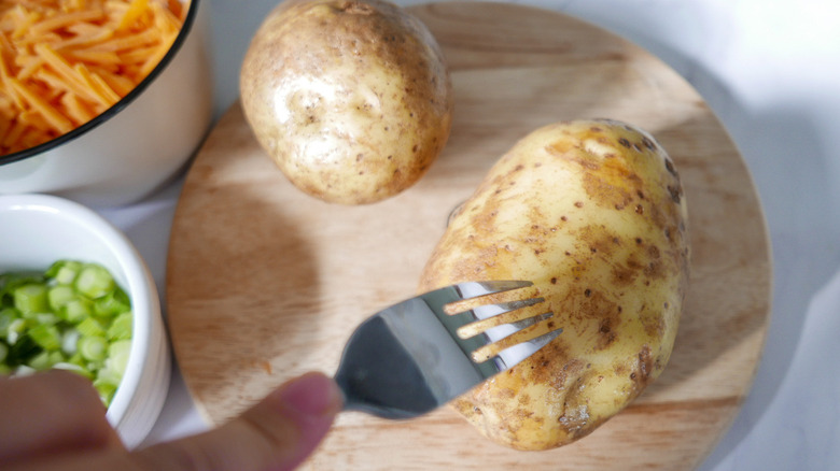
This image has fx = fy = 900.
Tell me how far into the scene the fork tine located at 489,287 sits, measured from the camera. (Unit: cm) 24.1
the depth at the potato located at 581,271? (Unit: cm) 25.7
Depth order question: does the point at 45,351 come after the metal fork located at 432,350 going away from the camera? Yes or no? Yes
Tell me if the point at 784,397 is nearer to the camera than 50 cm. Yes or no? Yes
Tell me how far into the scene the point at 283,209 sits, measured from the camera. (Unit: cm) 32.6
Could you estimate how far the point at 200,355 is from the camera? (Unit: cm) 29.9
